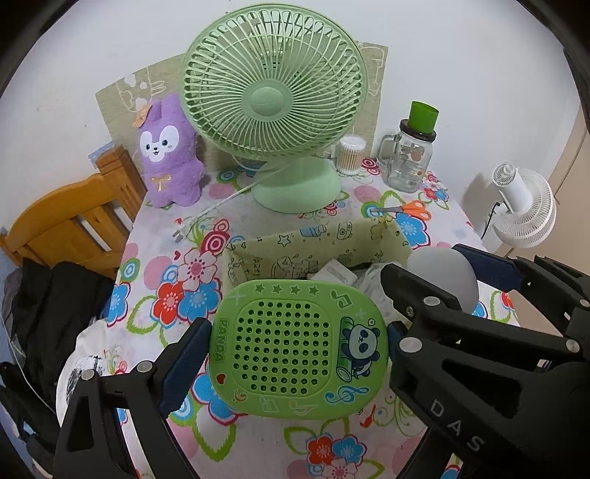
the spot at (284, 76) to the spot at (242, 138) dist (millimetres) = 96
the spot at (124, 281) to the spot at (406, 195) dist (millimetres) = 570
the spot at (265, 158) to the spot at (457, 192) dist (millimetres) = 714
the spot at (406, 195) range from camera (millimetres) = 419
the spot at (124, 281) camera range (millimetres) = 313
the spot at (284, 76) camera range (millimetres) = 167
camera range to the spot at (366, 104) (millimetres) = 387
